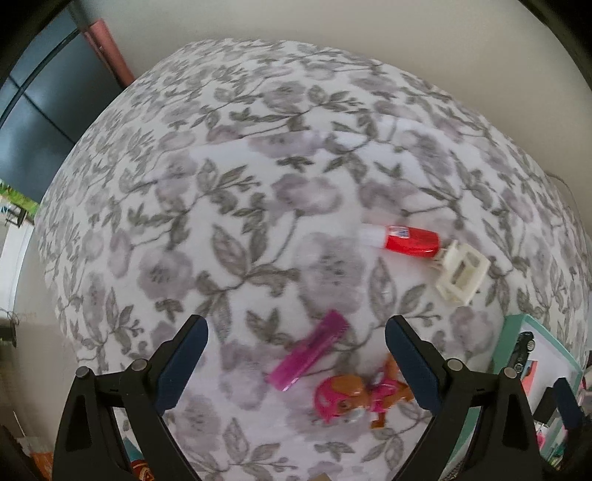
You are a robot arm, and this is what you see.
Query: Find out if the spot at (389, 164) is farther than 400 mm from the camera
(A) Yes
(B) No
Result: B
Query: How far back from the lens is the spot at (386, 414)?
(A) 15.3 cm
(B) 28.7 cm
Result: A
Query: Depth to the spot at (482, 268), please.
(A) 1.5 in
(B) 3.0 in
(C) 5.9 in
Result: C
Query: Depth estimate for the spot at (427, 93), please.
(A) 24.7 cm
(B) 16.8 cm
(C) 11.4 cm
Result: A
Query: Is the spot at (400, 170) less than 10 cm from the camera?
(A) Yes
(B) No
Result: B
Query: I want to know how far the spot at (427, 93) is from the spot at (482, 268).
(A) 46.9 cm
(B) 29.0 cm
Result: B
